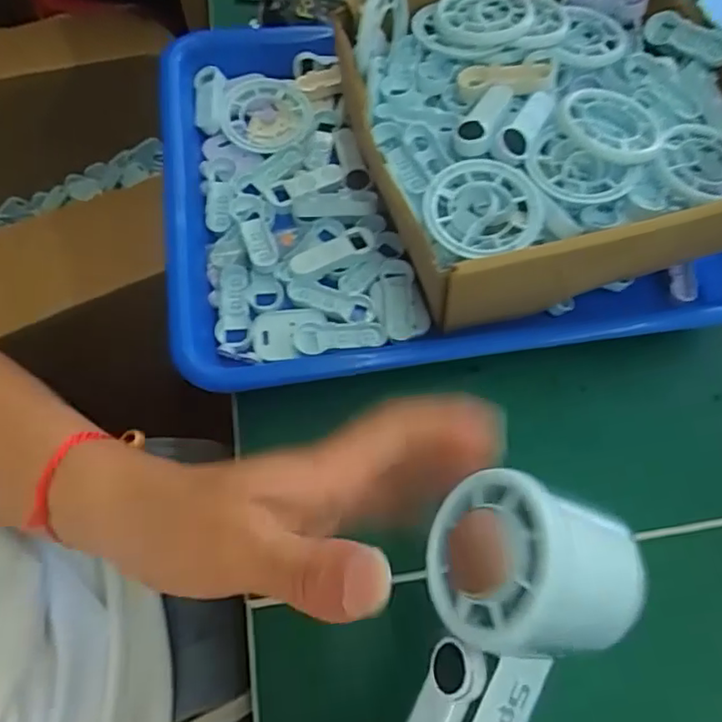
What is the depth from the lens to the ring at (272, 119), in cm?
38.4
